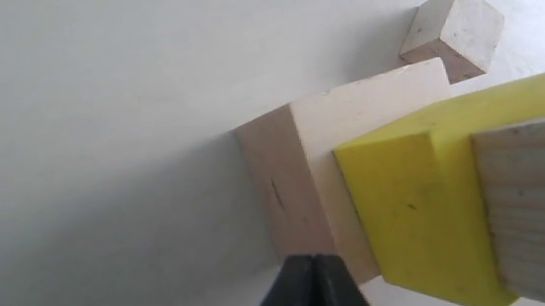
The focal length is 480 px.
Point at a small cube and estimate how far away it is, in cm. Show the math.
Pixel: (456, 27)
Opposite edges: (416, 15), (494, 51)
Size in the image = √((494 − 416)² + (51 − 15)²) = 86 px
True size ≈ 5.3 cm
Depth = focal length × true size ÷ size in the image = 480 × 5.3 ÷ 86 = 29.6 cm
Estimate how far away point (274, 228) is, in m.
0.255
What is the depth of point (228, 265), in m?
0.254
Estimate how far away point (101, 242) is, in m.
0.230
